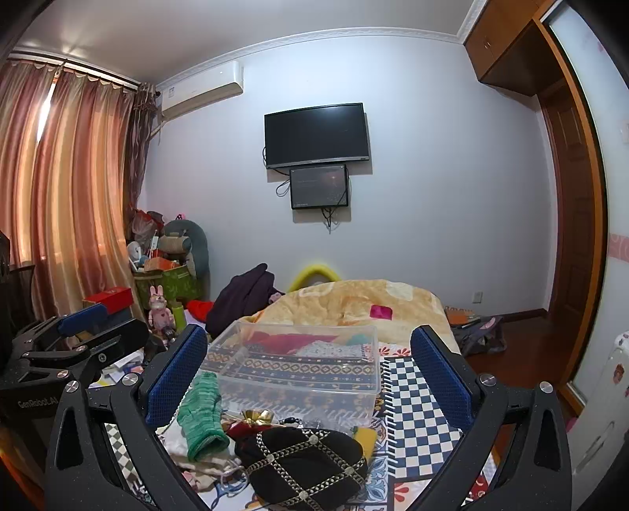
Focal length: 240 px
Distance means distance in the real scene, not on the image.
(1) What's the length of the vector from the spot at pixel x=452, y=134 to the spot at pixel x=191, y=256?
Solution: ~2.21 meters
(2) Quick one: the spot at pixel x=452, y=134 nearer the lens than the spot at pixel x=191, y=256?
Solution: Yes
(3) distance camera the spot at pixel x=433, y=239
Solution: ~1.57 meters
(4) If I'm looking through this camera, how far away is the spot at pixel x=251, y=397?
Solution: ~0.27 meters
(5) How much depth separates the spot at pixel x=348, y=314 from the spot at pixel x=415, y=173?
Solution: ~0.64 meters
